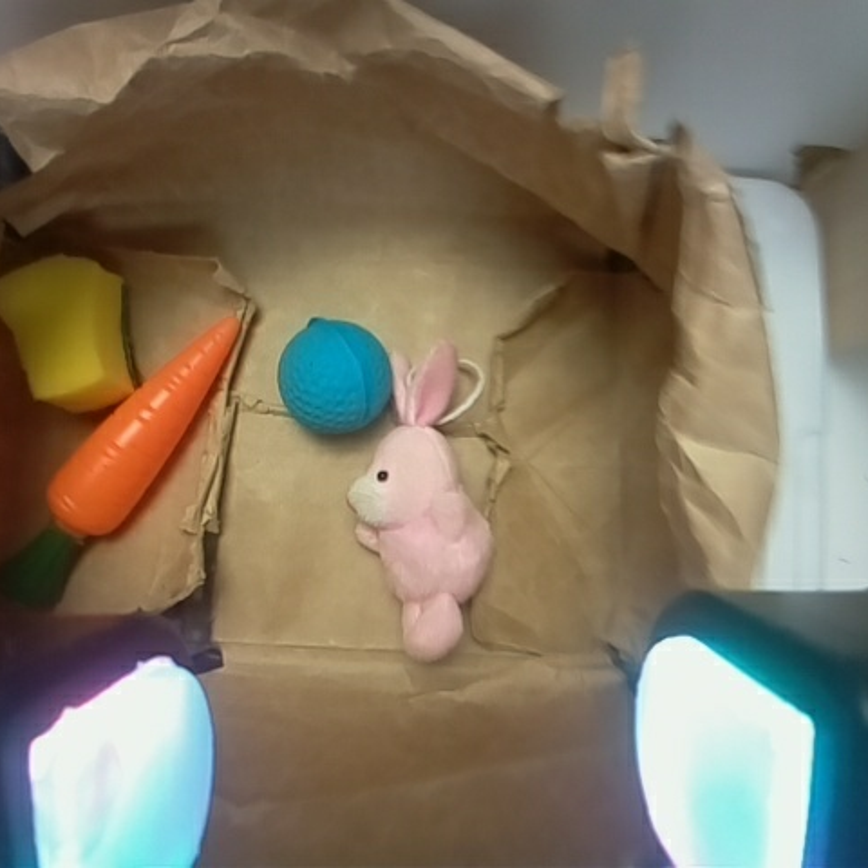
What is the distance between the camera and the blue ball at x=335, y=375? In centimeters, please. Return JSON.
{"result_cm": 19.9}
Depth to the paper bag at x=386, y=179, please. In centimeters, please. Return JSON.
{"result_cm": 22.3}
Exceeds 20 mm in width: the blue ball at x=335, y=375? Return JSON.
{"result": true}
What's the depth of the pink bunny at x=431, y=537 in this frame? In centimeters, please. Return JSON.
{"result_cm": 20.0}
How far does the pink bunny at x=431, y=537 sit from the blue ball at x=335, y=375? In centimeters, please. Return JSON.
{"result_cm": 6.3}
